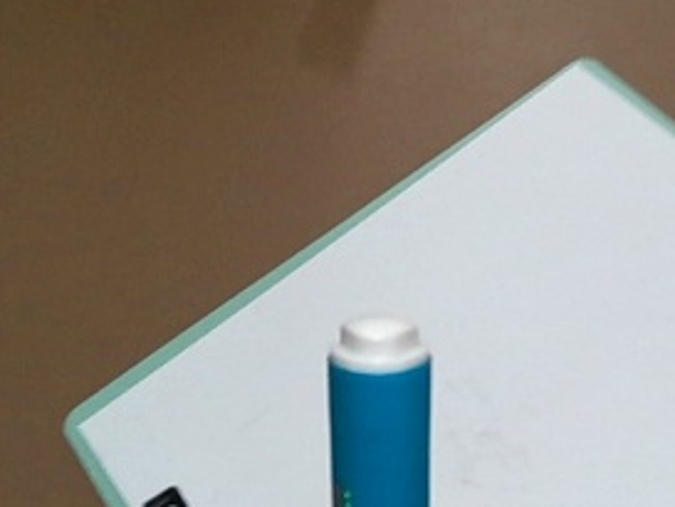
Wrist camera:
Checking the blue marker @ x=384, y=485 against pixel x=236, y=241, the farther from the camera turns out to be pixel x=236, y=241.
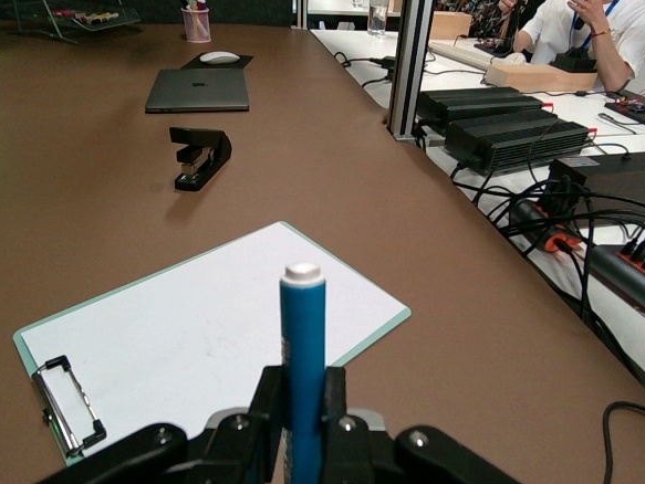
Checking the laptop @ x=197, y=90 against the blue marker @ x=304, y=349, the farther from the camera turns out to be the laptop.
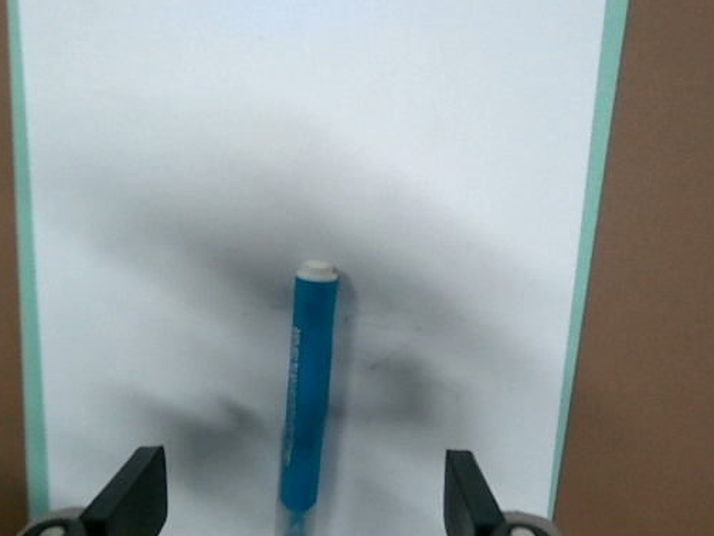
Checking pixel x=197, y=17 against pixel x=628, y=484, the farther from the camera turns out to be pixel x=628, y=484.
